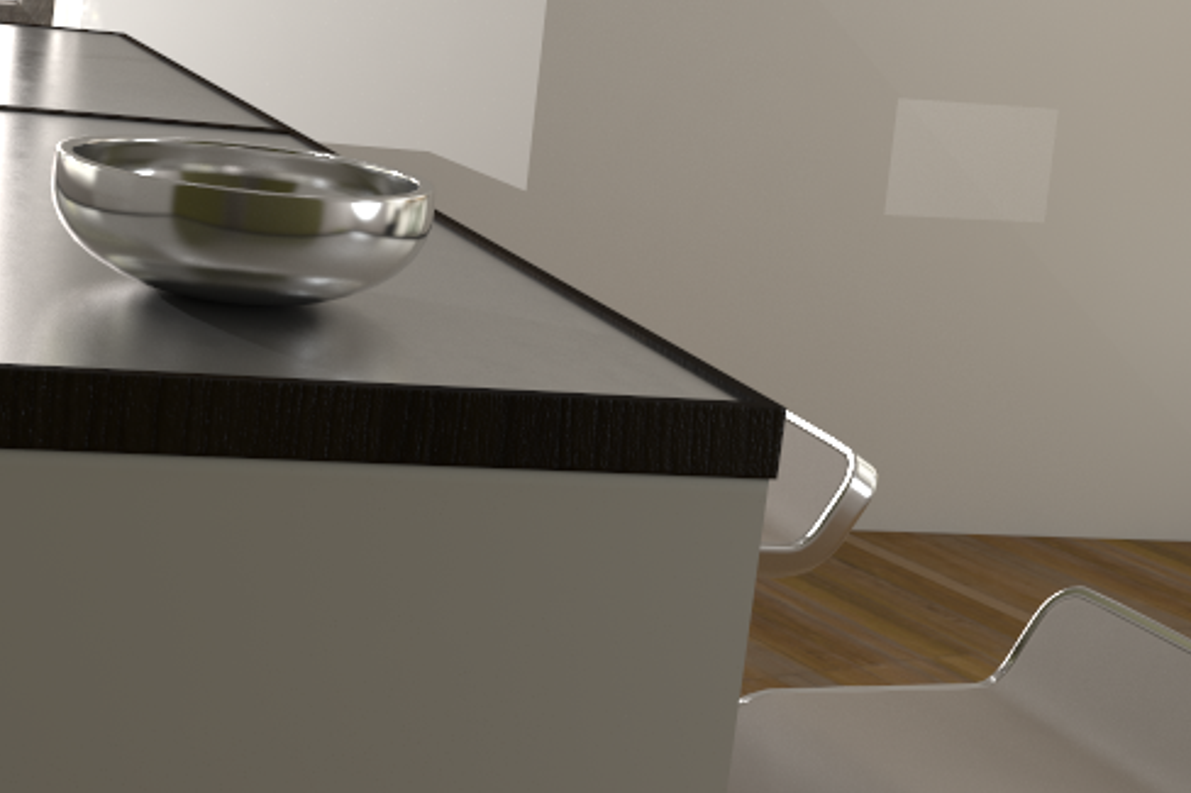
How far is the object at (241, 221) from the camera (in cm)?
177.3
